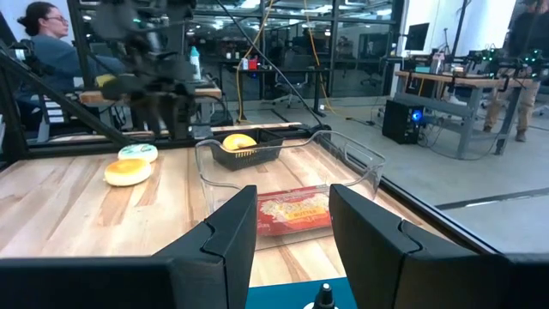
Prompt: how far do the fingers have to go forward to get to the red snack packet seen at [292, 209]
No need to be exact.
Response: 0.26m

